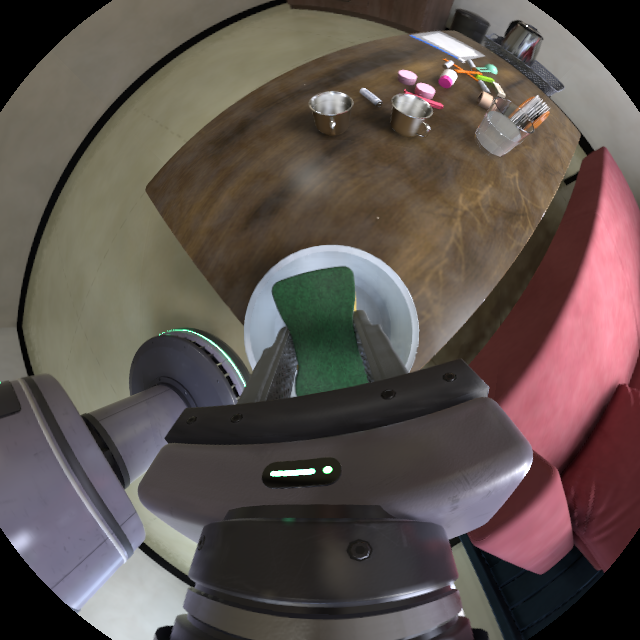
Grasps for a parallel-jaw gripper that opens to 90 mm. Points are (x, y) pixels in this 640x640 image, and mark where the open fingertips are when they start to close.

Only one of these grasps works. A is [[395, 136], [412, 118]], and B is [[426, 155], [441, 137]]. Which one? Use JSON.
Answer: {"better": "A", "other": "misses"}

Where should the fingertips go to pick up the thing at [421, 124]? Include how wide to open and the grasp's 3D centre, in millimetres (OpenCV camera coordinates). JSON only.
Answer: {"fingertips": [[381, 117], [432, 140]], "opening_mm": 82, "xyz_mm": [127, -279, 235]}

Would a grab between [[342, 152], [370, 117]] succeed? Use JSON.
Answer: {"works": false, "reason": "misses"}

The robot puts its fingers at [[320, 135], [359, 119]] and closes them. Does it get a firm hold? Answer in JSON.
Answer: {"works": true}

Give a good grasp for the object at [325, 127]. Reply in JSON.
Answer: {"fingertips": [[308, 128], [355, 129]]}

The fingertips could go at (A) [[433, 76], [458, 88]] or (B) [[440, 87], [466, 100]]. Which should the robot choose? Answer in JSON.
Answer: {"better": "A", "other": "slips"}

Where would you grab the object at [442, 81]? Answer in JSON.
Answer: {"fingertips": [[435, 76], [457, 87]]}

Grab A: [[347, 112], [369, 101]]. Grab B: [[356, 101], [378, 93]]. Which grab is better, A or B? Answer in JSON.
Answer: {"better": "B", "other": "finger_hits_object"}

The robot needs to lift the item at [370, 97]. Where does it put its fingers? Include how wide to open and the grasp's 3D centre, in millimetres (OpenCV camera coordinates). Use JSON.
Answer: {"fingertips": [[360, 107], [382, 95]], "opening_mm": 62, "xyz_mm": [89, -373, 257]}

